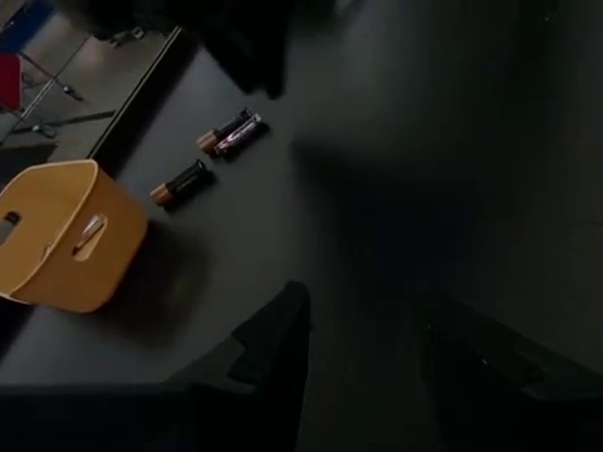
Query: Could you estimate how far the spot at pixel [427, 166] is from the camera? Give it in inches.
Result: It's roughly 8.4 inches from the lens.
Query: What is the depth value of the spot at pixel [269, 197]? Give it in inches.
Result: Depth: 10.5 inches.
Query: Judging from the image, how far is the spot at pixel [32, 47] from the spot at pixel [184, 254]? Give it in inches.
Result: Approximately 174.0 inches.
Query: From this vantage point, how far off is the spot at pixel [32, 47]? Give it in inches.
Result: Looks like 145.3 inches.
